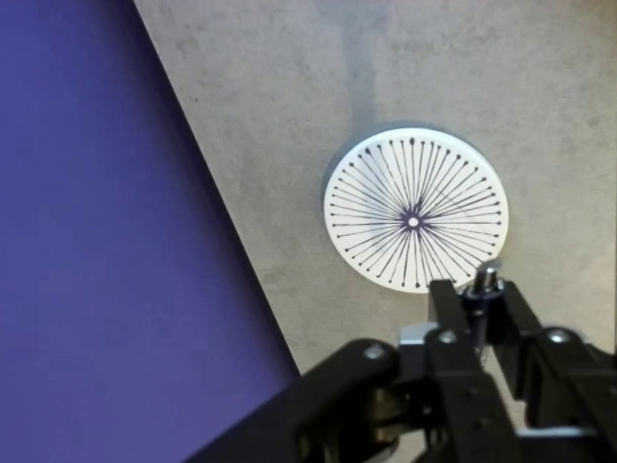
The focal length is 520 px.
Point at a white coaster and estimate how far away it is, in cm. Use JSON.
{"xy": [415, 203], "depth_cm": 28.5}
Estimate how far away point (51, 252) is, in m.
0.328
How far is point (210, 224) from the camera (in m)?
0.332
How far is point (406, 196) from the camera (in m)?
0.283
